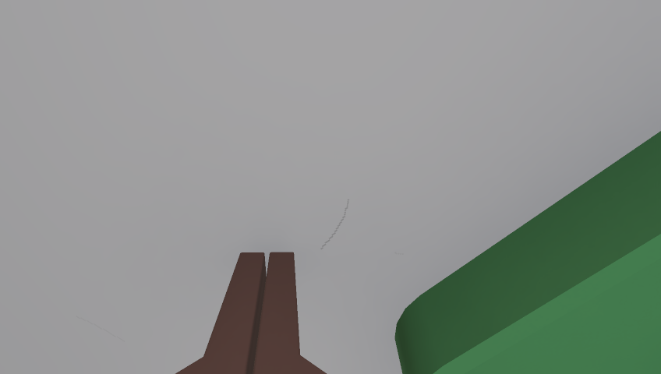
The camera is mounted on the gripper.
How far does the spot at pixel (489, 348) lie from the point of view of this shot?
It's 8.4 cm away.
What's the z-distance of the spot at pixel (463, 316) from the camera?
Close to 9.0 cm.
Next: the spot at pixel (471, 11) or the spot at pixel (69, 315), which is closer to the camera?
the spot at pixel (471, 11)
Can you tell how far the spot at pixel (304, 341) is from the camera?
Close to 11.0 cm.
